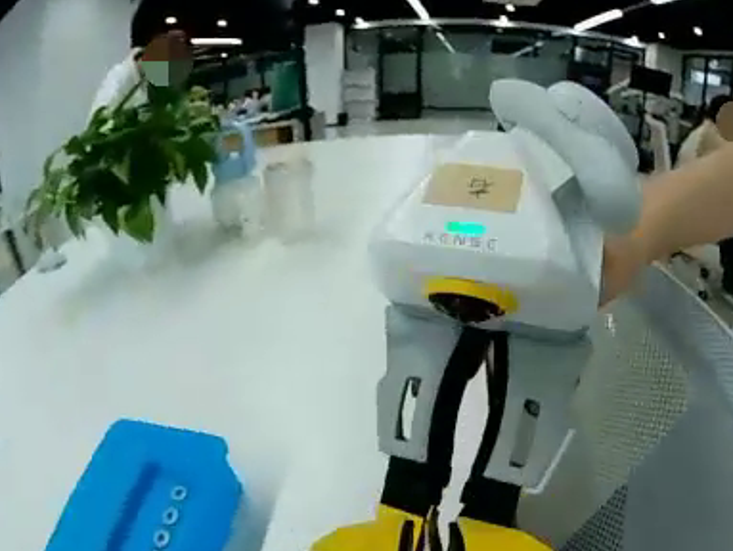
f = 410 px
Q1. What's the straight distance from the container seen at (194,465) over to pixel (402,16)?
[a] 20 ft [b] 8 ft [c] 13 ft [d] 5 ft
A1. [a] 20 ft

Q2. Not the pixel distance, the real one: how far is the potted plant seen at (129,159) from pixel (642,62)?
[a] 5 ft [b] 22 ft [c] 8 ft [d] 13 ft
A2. [b] 22 ft

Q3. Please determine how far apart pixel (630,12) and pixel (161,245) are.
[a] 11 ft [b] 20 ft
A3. [b] 20 ft

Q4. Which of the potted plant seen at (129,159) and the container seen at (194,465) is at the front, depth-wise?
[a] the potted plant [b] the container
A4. [b] the container

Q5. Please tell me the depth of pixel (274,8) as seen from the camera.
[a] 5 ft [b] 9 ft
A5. [a] 5 ft

